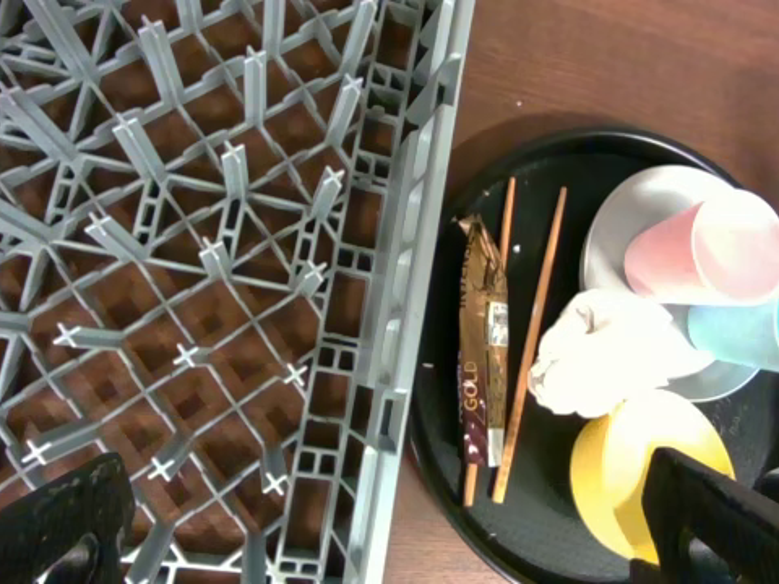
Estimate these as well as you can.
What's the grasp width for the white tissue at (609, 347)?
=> Roughly 0.079 m.
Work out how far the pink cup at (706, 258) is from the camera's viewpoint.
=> Roughly 0.335 m.
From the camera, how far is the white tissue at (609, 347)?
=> The camera is 0.353 m from the white tissue at (609, 347).
